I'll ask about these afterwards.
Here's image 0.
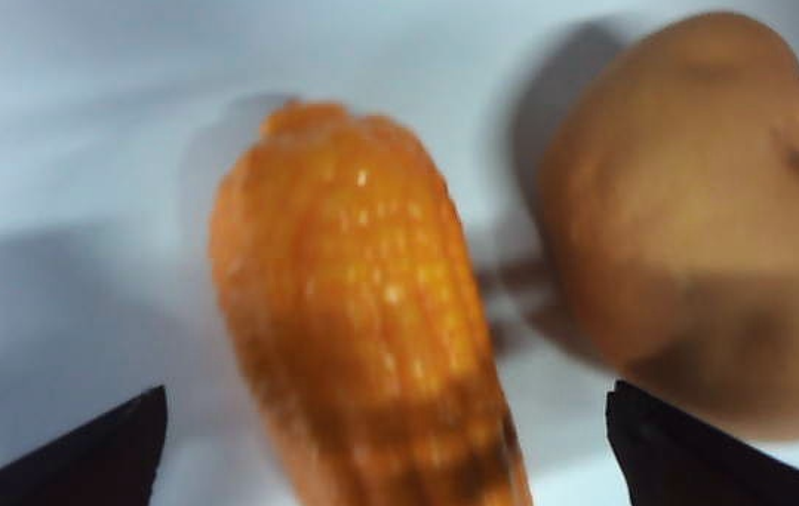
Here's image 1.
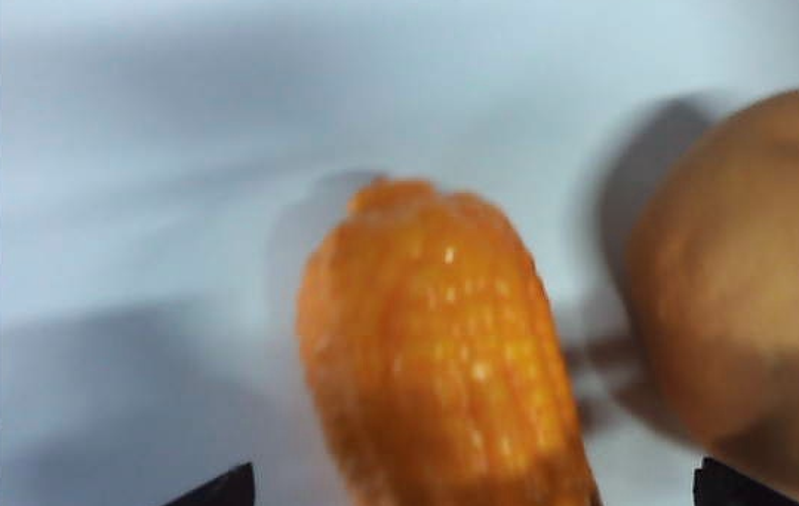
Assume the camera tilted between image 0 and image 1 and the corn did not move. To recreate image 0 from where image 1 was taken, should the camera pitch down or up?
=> down
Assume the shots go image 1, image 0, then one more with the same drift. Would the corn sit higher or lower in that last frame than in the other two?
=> higher
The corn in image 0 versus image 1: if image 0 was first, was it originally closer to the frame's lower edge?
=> no
